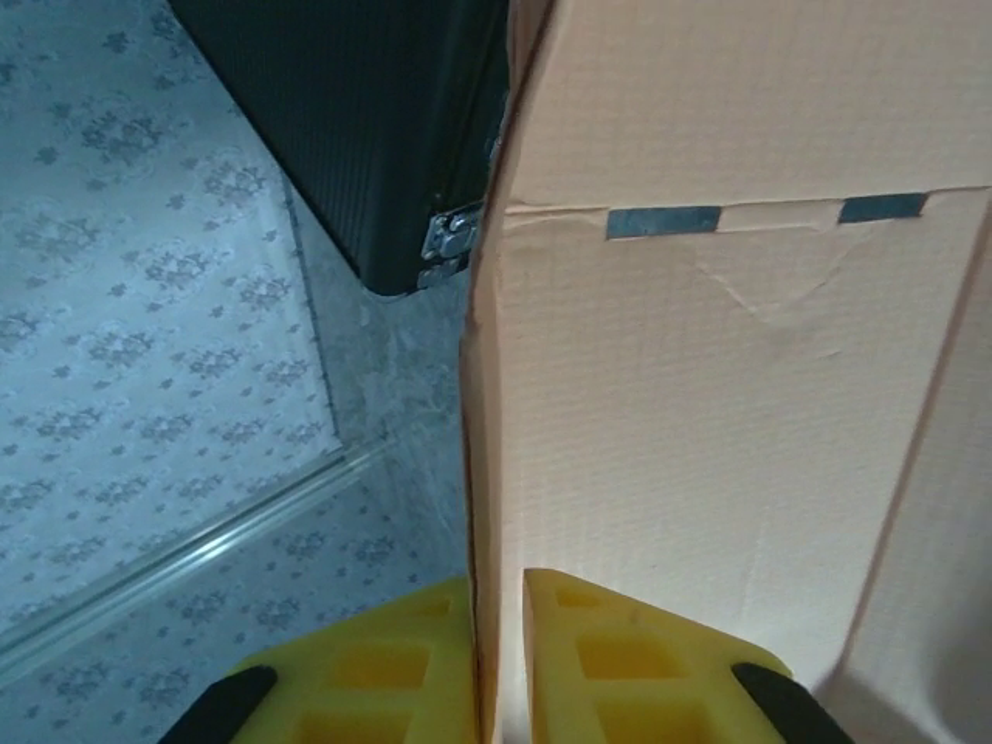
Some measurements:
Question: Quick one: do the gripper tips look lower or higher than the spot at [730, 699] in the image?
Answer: higher

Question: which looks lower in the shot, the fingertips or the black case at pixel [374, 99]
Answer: the fingertips

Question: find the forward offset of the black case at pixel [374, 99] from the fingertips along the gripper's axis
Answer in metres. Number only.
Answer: 0.137

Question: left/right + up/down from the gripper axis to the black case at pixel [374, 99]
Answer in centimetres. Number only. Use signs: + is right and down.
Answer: (-3.9, -6.9)

